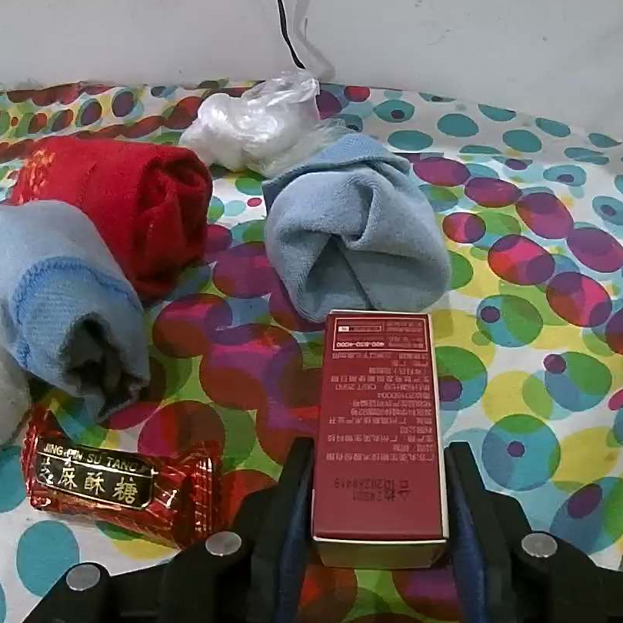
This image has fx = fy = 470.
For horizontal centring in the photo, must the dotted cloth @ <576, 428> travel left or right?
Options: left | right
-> left
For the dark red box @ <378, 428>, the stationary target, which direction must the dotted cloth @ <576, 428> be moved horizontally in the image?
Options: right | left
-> left
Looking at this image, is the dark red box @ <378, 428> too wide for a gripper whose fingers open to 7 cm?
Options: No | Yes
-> No
